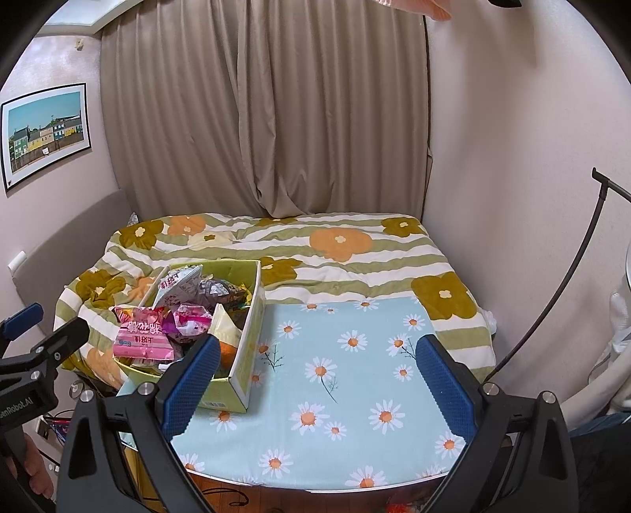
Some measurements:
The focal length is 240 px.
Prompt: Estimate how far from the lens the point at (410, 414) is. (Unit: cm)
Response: 33.8 centimetres

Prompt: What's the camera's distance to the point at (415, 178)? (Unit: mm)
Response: 1352 millimetres

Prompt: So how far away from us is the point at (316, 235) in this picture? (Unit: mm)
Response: 1169 millimetres

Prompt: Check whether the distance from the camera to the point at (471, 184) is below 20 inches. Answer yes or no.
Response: No

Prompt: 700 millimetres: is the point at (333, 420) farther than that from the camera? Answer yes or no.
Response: No

